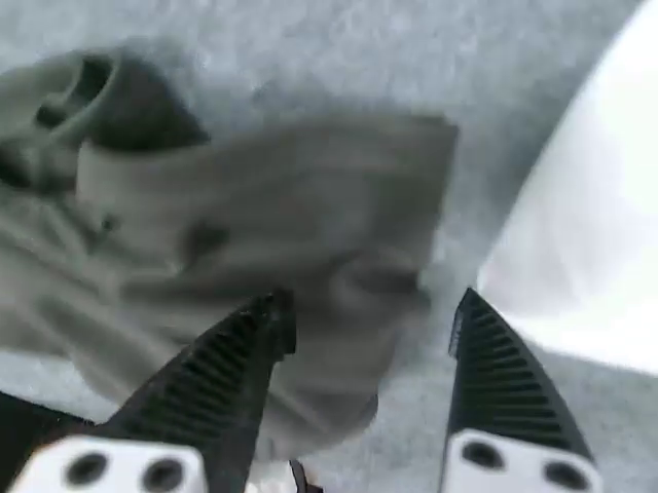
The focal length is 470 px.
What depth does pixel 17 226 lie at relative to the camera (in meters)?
0.154

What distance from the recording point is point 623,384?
7.12 inches

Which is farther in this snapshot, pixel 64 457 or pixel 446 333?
pixel 446 333

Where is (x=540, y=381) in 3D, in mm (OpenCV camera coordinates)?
(43, 28, 92)

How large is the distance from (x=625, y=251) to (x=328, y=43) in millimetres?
86

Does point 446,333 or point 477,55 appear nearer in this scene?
point 477,55

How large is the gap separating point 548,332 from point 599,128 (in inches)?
2.14

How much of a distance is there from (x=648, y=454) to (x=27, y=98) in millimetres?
279

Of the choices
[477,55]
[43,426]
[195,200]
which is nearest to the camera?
[477,55]

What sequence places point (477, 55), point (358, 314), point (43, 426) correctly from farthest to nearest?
1. point (43, 426)
2. point (358, 314)
3. point (477, 55)

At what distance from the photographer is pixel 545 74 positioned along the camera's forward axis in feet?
0.353

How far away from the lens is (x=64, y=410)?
0.265 m

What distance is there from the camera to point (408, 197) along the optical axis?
134 mm

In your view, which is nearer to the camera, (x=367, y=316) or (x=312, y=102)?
(x=312, y=102)

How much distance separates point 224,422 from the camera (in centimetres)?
8.8

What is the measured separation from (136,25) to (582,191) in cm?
11.3

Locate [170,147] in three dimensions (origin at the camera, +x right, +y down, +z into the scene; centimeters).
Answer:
(-4.1, -2.5, 12.5)

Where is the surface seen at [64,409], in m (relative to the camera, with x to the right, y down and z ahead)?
(-0.146, 0.095, 0.264)

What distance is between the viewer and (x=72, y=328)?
184 millimetres

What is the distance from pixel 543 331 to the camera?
0.126 m

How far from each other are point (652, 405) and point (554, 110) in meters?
0.145

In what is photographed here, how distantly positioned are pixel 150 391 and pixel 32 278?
112 millimetres

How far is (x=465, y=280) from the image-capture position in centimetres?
15.5
